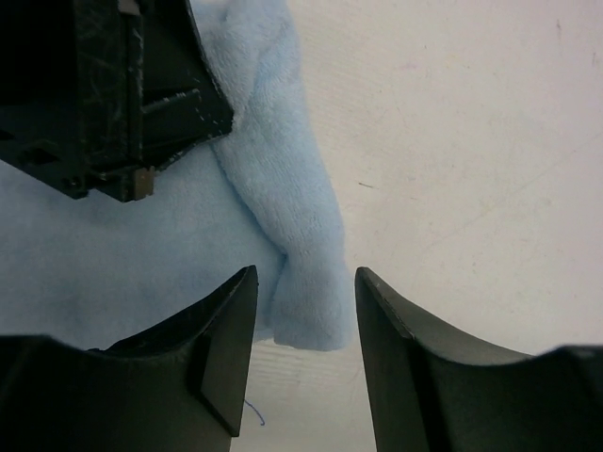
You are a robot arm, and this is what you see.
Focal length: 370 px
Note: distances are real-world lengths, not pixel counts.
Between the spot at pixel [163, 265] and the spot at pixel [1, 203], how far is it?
approx. 7.7 centimeters
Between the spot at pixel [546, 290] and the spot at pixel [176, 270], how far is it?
approx. 26.2 centimeters
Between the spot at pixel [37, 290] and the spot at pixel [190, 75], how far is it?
approx. 12.5 centimeters
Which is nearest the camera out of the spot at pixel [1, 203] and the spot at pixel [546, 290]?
the spot at pixel [1, 203]
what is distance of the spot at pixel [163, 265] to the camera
approx. 19.2 centimeters
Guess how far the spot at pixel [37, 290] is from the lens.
approx. 17.4 centimeters
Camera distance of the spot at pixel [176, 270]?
approx. 19.4 centimeters
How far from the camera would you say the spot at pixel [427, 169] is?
approx. 24.2 centimeters
